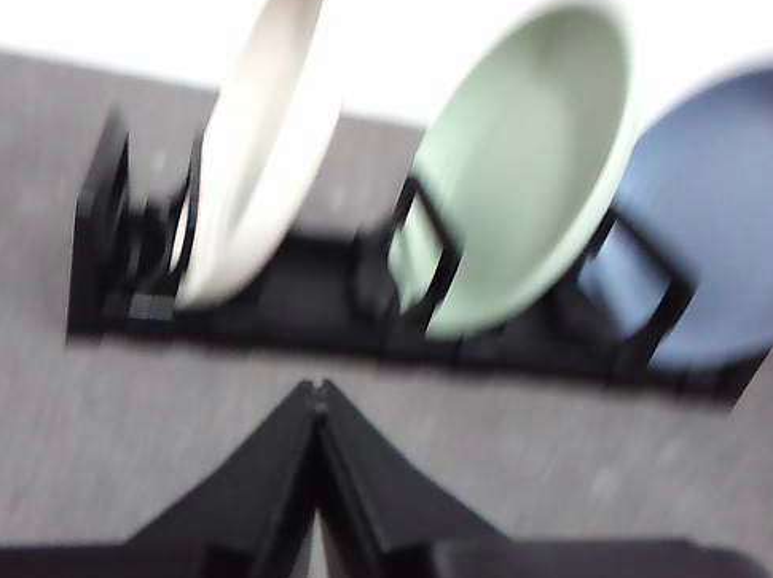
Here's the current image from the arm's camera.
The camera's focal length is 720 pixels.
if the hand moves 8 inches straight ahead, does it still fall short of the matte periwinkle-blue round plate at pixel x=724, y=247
yes
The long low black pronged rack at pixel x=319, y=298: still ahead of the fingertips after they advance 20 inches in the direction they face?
no
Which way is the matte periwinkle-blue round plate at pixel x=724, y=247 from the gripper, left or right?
right
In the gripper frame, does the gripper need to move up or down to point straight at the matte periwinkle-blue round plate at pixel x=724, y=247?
down
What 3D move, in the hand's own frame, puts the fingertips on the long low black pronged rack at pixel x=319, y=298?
0.1 inches right, 4.4 inches down and 12.2 inches forward
